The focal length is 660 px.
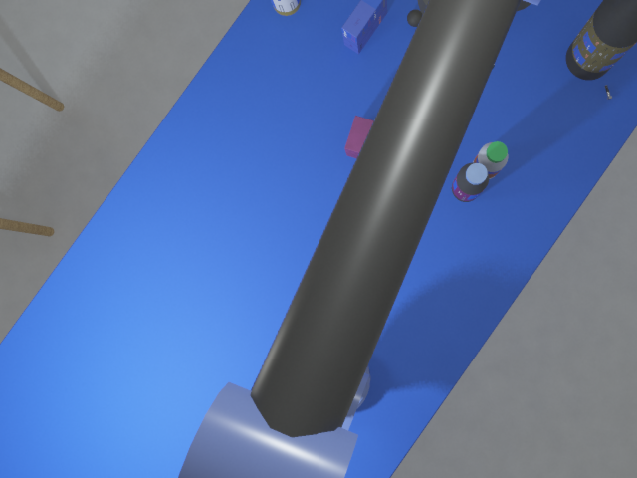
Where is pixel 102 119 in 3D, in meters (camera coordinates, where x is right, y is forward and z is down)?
(-0.650, 2.025, -0.358)

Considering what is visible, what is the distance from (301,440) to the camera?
1.417 ft

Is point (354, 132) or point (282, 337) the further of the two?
point (354, 132)

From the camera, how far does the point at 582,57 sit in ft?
3.338

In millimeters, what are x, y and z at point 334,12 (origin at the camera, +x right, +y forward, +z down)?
(29, 1139, -391)

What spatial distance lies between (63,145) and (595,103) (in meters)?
1.558

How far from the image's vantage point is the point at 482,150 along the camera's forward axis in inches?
39.43

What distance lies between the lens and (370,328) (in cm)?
45.9

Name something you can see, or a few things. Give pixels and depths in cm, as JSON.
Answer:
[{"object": "bottle", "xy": [493, 157], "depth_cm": 96.9}, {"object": "box", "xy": [363, 23], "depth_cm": 105.4}]

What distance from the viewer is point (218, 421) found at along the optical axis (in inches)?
16.96

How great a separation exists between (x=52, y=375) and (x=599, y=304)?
4.659ft

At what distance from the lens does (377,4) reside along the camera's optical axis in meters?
1.053

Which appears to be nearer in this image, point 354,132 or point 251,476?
point 251,476

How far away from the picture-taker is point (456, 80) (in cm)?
49.0

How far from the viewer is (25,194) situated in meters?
2.033

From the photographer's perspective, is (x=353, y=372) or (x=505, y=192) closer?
(x=353, y=372)

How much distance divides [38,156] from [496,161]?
154.4cm

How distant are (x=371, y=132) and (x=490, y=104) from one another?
66.5 cm
